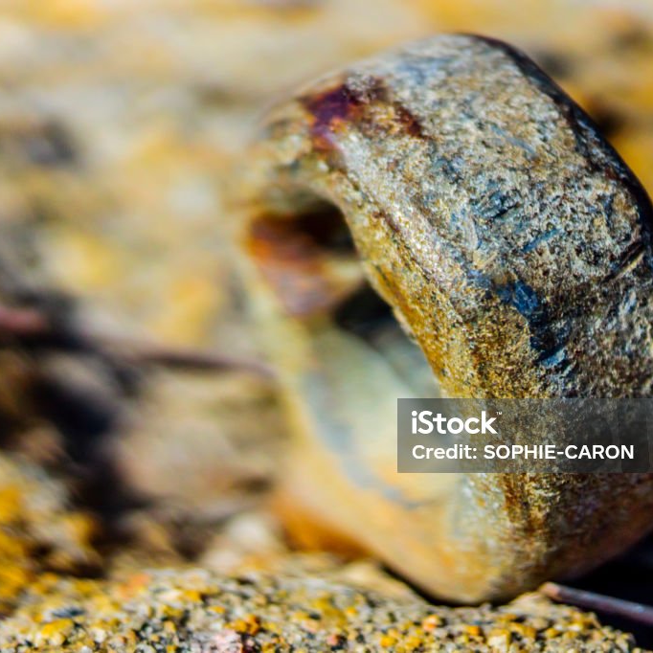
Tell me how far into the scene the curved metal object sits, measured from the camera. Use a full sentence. From where the picture was taken, the curved metal object is about 7.5cm away.
